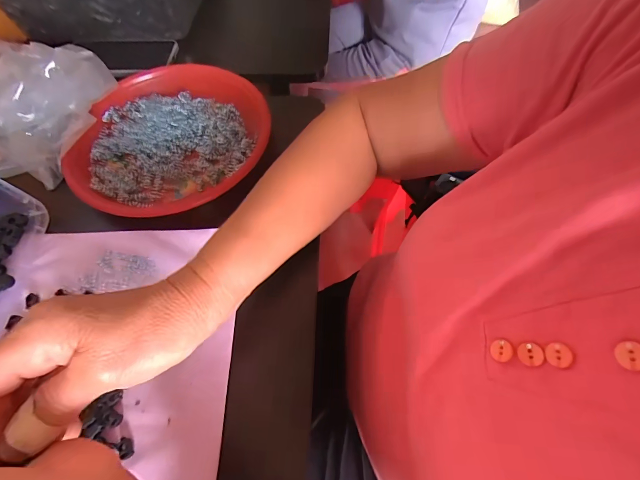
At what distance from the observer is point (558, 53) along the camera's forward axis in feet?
0.59

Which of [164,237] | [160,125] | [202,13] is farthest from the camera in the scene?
[202,13]

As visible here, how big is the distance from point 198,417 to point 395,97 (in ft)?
1.03

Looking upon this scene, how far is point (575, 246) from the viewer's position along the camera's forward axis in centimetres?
16.3

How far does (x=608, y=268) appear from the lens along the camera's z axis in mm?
154

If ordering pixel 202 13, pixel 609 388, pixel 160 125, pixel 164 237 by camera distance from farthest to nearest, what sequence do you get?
pixel 202 13 > pixel 160 125 > pixel 164 237 > pixel 609 388

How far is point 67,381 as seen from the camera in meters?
0.16

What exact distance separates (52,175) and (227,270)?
0.31 meters

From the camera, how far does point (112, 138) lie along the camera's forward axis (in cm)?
39.5

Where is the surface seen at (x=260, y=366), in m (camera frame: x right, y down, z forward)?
(-0.080, 0.171, 0.435)

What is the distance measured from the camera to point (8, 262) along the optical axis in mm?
326

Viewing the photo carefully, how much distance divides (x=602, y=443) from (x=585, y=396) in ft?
0.06

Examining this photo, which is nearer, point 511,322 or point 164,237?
point 511,322

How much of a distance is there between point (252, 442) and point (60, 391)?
0.26 meters

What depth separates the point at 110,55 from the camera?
51.8 centimetres

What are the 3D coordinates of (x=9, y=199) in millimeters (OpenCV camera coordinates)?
(-312, -41, 324)

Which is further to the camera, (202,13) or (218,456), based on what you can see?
(202,13)

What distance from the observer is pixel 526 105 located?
0.641 ft

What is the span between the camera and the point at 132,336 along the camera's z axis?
0.17 metres

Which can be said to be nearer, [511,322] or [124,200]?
[511,322]

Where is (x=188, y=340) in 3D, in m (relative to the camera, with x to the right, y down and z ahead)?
(-0.078, 0.060, 0.192)

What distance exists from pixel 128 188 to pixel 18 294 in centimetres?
14.5

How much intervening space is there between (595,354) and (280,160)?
24.2 cm
